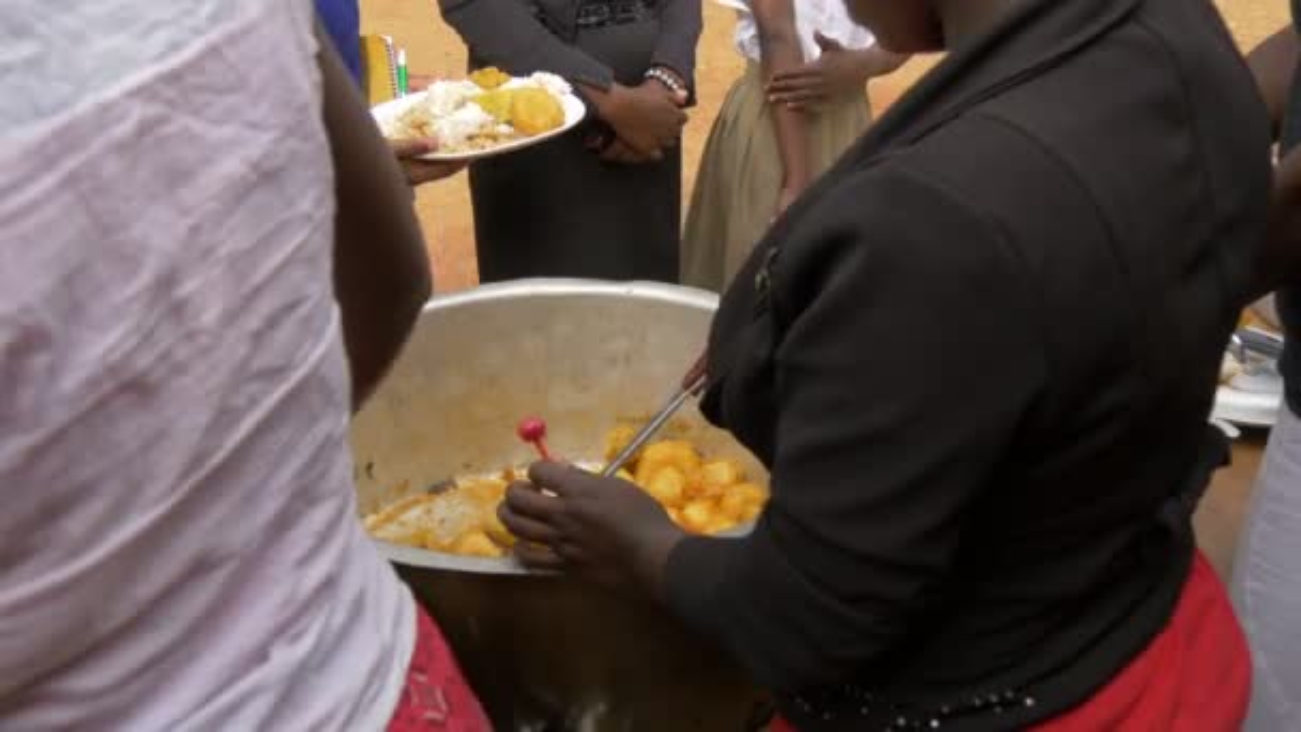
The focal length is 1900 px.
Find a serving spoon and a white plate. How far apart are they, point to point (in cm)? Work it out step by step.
Serving spoon: pixel (660, 416), depth ≈ 182.7 cm
White plate: pixel (488, 153), depth ≈ 233.2 cm
Offset in the image plane ≈ 37.2 cm
Depth offset = 233.2 - 182.7 = 50.5 cm
Distance = sqrt(offset in the image plane^2 + depth offset^2) = sqrt(37.2^2 + 50.5^2) = 62.7 cm
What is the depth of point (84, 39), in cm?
105.9
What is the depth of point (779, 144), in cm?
271.2
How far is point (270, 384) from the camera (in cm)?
117.0
